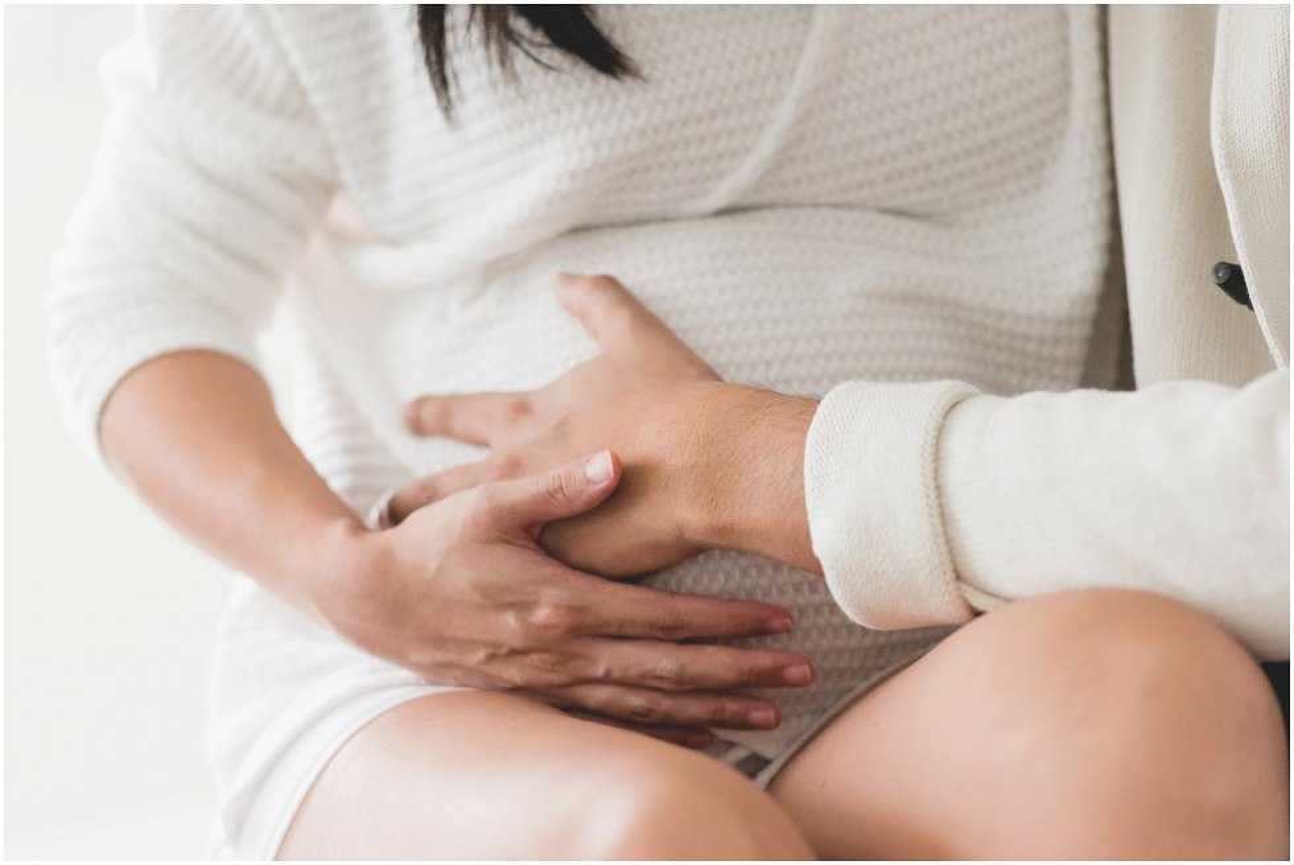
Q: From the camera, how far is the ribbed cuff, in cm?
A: 77.3 cm
